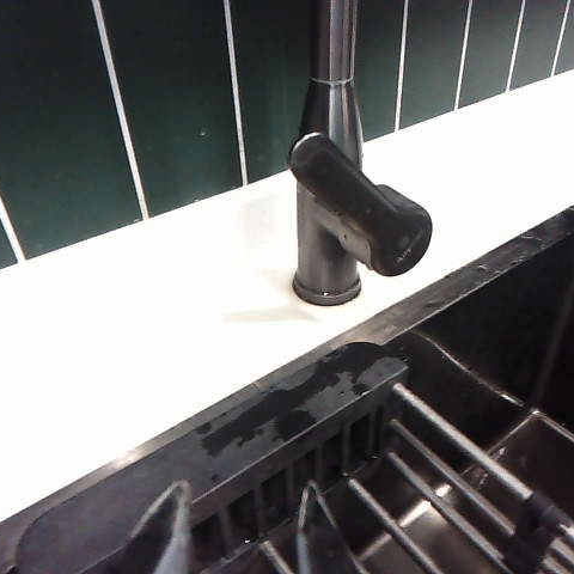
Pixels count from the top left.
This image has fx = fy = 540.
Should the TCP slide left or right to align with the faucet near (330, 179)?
Right
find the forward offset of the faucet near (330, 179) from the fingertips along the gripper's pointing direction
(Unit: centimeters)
Roughly 16.9 cm
